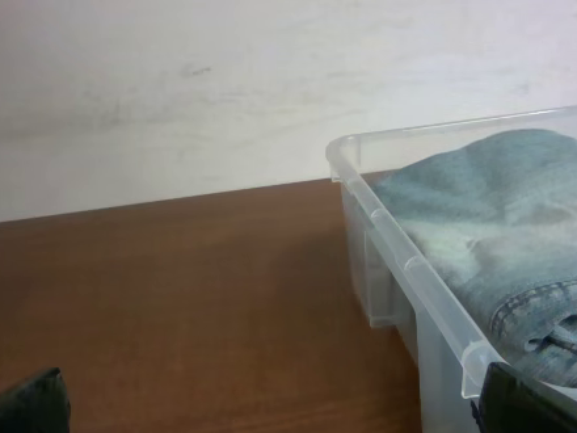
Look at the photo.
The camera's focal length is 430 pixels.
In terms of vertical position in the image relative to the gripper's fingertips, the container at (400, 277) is further up.
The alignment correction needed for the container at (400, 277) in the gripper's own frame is 5.9 centimeters to the right and 3.4 centimeters down.
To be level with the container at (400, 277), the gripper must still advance 10.4 centimeters.
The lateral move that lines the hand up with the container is 5.9 centimeters to the right.
